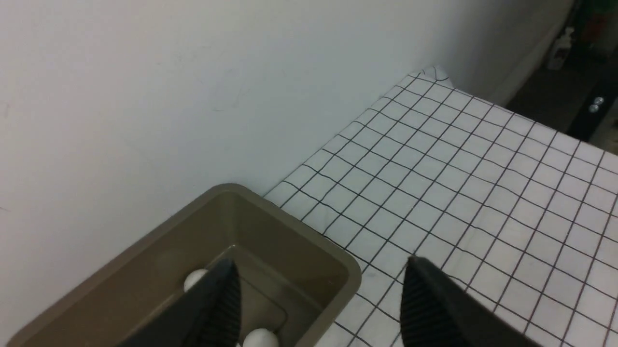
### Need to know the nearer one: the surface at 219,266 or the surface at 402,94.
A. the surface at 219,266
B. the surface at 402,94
A. the surface at 219,266

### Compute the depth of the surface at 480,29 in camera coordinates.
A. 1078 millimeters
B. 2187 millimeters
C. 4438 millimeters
A. 1078 millimeters

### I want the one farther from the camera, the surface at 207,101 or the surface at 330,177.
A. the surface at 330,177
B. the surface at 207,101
A. the surface at 330,177

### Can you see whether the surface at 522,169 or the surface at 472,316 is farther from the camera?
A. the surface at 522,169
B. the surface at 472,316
A. the surface at 522,169

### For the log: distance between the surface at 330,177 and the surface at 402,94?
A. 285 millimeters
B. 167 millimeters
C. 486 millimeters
A. 285 millimeters

